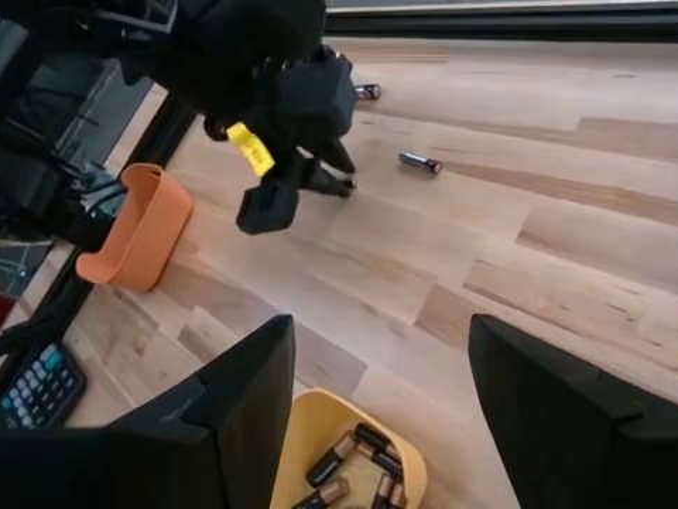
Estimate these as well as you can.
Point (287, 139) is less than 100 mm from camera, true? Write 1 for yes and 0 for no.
0
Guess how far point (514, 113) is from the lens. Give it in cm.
38.9 cm.
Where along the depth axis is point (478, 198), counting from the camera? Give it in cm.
37.8 cm.
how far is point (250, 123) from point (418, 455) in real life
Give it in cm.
26.4 cm.
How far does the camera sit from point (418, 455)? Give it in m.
0.308 m.
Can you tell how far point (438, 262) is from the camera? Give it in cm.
37.5 cm.
